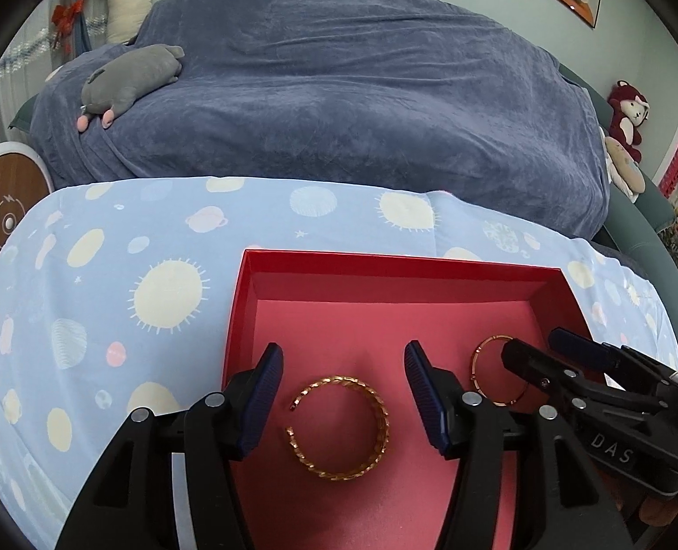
point column 136, row 162 observed depth: 561 mm
nearer item, point column 424, row 174 vs point column 480, row 239: point column 480, row 239
point column 141, row 264 z distance from camera: 187 mm
far object point column 415, row 250 vs point column 343, row 404: point column 415, row 250
distance from camera to point column 399, row 219: 259 mm
point column 136, row 162–point column 415, row 250 distance: 775 mm
point column 141, row 264 distance from point column 399, row 219: 243 mm
point column 343, row 404 distance from point column 424, row 174: 658 mm
